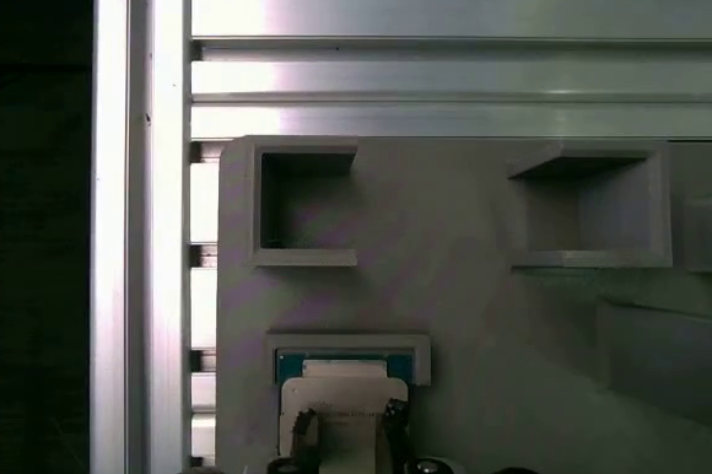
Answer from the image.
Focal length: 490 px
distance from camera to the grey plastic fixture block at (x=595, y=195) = 17 cm
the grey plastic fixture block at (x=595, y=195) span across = 5 cm
